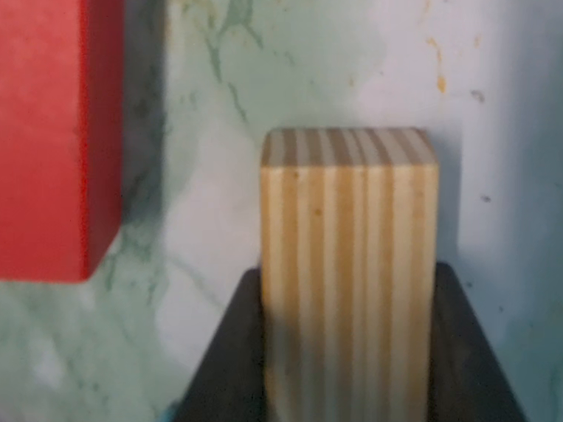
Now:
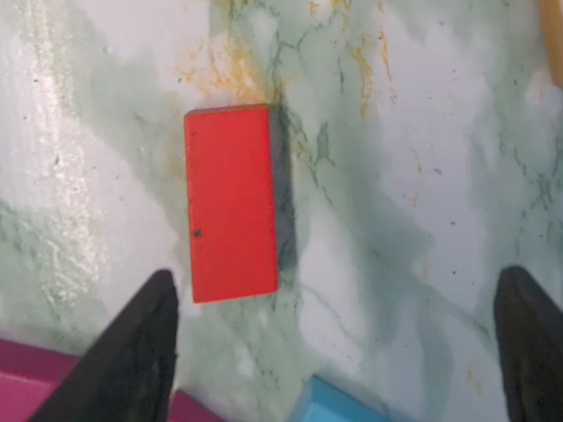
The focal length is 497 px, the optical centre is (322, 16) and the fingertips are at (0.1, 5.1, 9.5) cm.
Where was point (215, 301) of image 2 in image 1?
out of view
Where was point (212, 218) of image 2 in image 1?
out of view
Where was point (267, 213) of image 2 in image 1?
[82, 125]
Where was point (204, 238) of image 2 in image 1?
out of view
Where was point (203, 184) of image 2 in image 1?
out of view
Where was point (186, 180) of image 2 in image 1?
out of view
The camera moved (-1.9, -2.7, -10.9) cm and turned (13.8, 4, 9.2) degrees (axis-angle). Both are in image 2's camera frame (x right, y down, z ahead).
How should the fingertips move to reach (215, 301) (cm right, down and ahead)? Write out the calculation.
In image 1: out of view, so can't triangulate
Estimated depth: about 17.1 cm
Right of the camera: about -3.8 cm
Down from the camera: about 9.2 cm
From the fingertips = (right, down, depth) - fingertips = (-3.8, 9.2, 17.1) - (0.1, 5.1, 9.5) = (-3.9, 4.1, 7.6) cm
Would closing now pinch that exact spot? no
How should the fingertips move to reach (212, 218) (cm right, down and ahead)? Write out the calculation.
In image 1: out of view, so can't triangulate
Estimated depth: about 17.2 cm
Right of the camera: about -3.9 cm
Down from the camera: about 6.6 cm
From the fingertips = (right, down, depth) - fingertips = (-3.9, 6.6, 17.2) - (0.1, 5.1, 9.5) = (-4.0, 1.5, 7.7) cm
Would closing now pinch that exact spot? no
